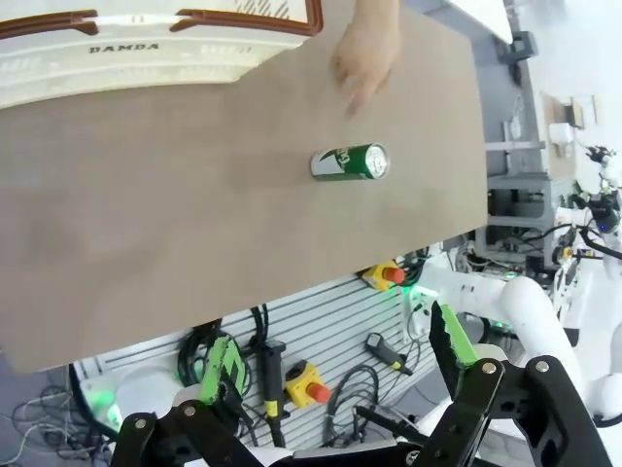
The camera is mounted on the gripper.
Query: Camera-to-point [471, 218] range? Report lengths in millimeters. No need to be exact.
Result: 966 mm
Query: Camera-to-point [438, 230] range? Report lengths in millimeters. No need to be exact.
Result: 854 mm
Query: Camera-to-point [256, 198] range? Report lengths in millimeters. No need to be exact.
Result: 526 mm
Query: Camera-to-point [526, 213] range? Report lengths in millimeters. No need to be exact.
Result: 2674 mm
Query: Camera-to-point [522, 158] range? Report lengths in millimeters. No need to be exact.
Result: 3759 mm
